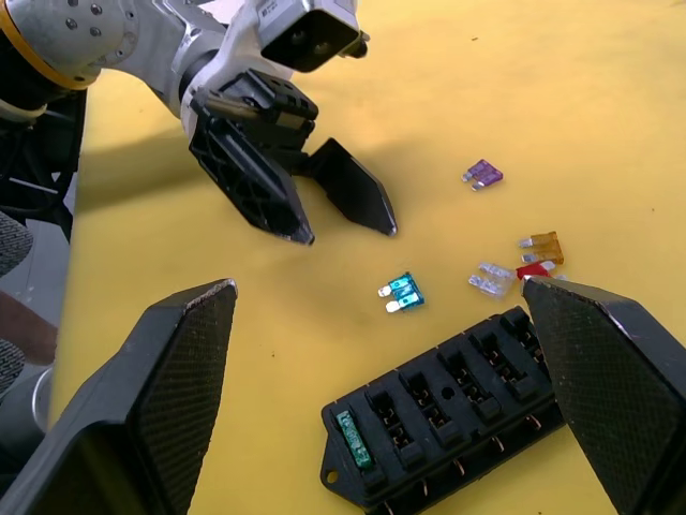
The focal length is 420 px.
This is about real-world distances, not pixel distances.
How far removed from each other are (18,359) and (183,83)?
0.563 metres

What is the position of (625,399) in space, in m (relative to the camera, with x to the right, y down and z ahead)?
(0.046, 0.024, 0.068)

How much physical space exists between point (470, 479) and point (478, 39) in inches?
13.77

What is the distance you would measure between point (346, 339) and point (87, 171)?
0.861ft

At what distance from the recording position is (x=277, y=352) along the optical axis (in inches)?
8.45

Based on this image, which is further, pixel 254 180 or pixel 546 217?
pixel 546 217

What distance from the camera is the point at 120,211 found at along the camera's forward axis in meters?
0.298

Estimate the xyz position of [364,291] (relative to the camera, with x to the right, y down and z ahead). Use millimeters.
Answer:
(11, 20, 231)

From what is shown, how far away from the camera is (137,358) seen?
0.064 m

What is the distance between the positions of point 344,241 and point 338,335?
0.202 feet

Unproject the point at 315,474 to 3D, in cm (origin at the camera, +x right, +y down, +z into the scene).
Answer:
(-1.3, 9.4, 17.9)

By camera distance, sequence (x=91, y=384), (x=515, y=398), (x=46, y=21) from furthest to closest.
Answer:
(x=46, y=21) > (x=515, y=398) > (x=91, y=384)

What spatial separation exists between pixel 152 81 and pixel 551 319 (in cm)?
26.6

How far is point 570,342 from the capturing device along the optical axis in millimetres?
84

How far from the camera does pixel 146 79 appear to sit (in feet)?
0.855

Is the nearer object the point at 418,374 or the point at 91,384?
the point at 91,384

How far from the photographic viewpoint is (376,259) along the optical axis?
243 mm

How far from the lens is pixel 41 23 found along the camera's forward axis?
22.6 centimetres

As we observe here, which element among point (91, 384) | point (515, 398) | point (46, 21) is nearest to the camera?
point (91, 384)

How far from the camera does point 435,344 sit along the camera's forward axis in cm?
20.8

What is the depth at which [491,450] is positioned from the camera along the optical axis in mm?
166

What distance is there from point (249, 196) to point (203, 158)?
3.6 centimetres

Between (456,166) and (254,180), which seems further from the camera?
(456,166)
